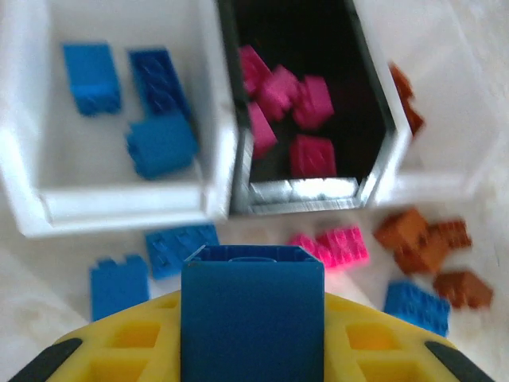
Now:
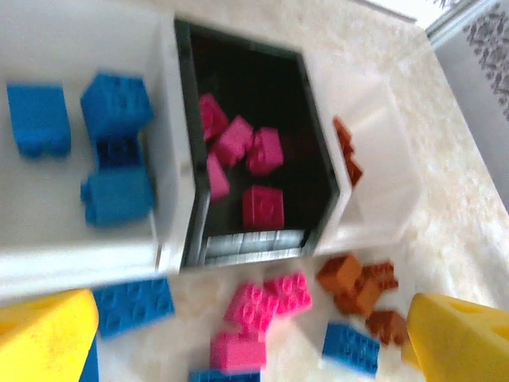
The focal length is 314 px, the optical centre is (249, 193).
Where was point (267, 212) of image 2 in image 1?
[317, 162]
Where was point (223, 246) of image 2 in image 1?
[270, 192]
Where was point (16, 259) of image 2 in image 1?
[73, 196]
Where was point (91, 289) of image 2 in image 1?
[143, 233]
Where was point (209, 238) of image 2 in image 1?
[255, 183]
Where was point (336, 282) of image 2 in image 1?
[397, 238]
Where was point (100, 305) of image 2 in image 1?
[151, 248]
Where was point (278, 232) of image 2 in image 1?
[328, 180]
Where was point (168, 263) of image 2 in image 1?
[214, 209]
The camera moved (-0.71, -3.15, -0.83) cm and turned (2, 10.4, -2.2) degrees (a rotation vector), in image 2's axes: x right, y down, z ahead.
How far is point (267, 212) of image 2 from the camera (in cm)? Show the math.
Same point in image 1: (317, 162)
Lens distortion: small
With the camera's turn undone = (317, 162) rotated by (-2, -10.4, 2.2) degrees = (260, 175)
Parallax in y = 175 - 212 = -37 px
Pixels from centre = 175 - 193 = -18 px
Depth = (focal length * move down - pixels from centre * move ahead) / parallax = (314 * (-3.15) - (-18) * (-0.83)) / (-37) = (-989.1 - 14.94) / (-37) = -1004.04 / (-37) = 27.1 cm
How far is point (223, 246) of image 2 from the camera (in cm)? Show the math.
Same point in image 1: (270, 192)
Lens distortion: small
With the camera's turn undone = (270, 192) rotated by (-2, -10.4, 2.2) degrees = (213, 203)
Parallax in y = 203 - 246 = -43 px
Pixels from centre = 203 - 193 = 10 px
Depth = (focal length * move down - pixels from centre * move ahead) / parallax = (314 * (-3.15) - 10 * (-0.83)) / (-43) = (-989.1 - (-8.3)) / (-43) = -980.8 / (-43) = 22.8 cm
